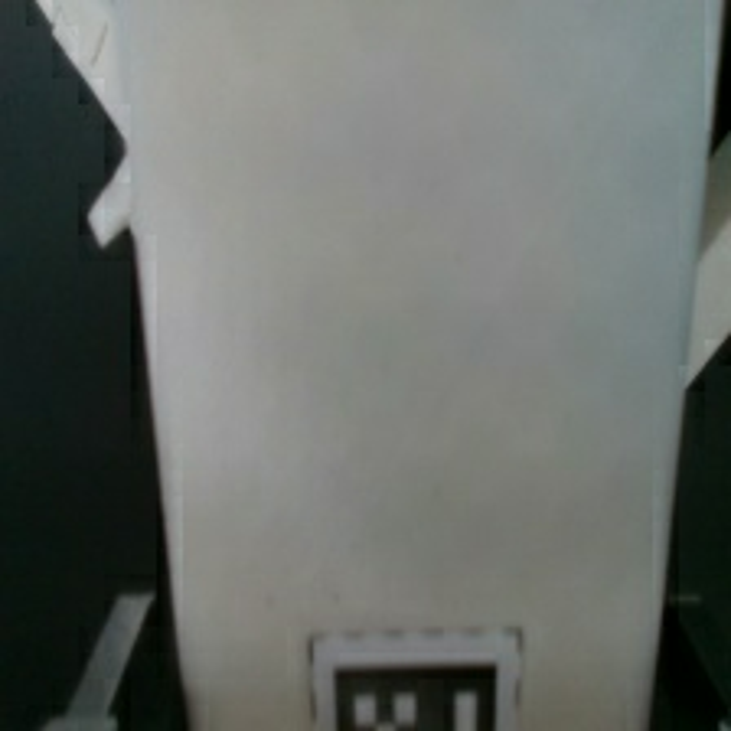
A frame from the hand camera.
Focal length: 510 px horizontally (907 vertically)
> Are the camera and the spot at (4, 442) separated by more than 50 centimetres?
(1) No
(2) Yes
1
